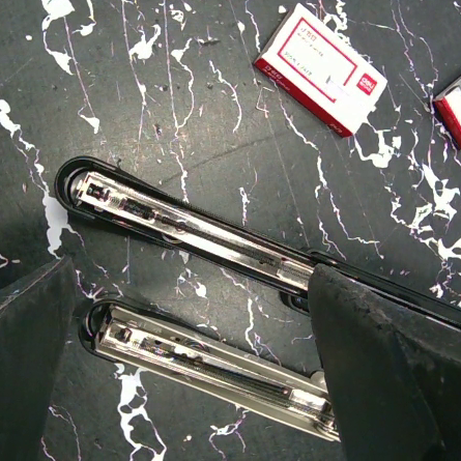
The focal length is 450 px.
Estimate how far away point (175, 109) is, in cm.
23.8
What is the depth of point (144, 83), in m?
0.233
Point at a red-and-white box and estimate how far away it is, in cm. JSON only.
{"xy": [308, 59], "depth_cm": 24.2}
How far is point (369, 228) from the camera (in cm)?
26.7
